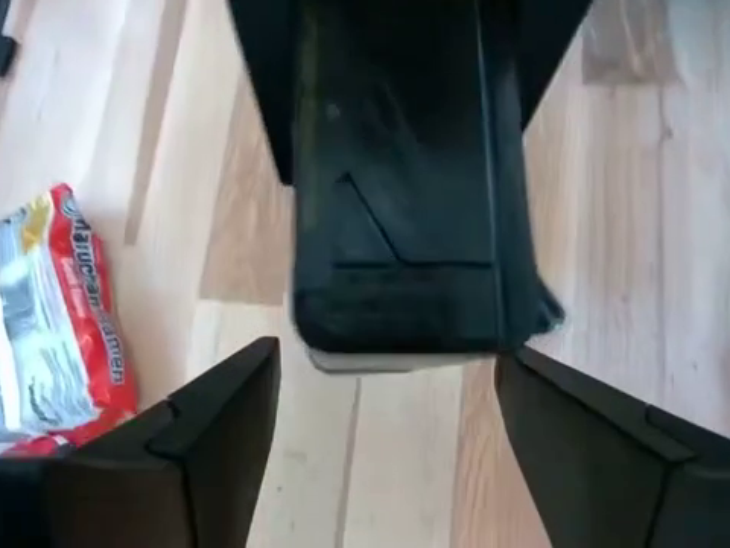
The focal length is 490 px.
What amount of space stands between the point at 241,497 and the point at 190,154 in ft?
0.752

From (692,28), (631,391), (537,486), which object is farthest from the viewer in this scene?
(692,28)

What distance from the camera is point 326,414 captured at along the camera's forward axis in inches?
8.79

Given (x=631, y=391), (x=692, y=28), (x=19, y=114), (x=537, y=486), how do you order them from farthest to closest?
(x=19, y=114), (x=692, y=28), (x=631, y=391), (x=537, y=486)

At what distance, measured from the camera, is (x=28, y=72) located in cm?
31.1

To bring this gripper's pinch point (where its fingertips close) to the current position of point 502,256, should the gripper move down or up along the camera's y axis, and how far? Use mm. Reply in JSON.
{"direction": "up", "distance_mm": 21}

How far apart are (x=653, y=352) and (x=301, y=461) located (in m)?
0.155

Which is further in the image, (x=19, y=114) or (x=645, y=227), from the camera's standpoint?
(x=19, y=114)

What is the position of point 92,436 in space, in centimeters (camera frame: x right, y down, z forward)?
(-13.1, 7.8, 23.1)

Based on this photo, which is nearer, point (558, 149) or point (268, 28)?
point (268, 28)

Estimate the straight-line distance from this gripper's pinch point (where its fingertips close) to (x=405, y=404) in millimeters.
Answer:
115

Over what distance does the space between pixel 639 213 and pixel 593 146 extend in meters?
0.036

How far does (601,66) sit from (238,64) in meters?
0.188

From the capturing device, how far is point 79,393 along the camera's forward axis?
219 mm

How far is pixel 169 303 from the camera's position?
252mm

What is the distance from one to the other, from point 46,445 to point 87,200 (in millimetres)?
135

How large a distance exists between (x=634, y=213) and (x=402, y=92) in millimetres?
189

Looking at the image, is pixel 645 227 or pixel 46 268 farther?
pixel 46 268

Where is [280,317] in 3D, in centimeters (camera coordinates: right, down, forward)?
(-4.1, 2.1, 23.8)

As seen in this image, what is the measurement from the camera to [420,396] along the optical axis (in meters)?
0.217

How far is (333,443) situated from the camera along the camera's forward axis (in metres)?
0.220

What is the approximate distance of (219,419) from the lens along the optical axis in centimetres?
6.9

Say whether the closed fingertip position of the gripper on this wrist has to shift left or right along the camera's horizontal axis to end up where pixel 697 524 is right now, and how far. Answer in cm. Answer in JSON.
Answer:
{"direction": "right", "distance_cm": 3.0}

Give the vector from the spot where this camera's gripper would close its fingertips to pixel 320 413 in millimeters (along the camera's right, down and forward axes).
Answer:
(-26, 44, 115)

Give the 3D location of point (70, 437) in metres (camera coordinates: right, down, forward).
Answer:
(-0.141, 0.078, 0.229)

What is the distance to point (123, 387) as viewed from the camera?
0.744 feet

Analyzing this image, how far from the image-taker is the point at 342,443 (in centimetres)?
21.9
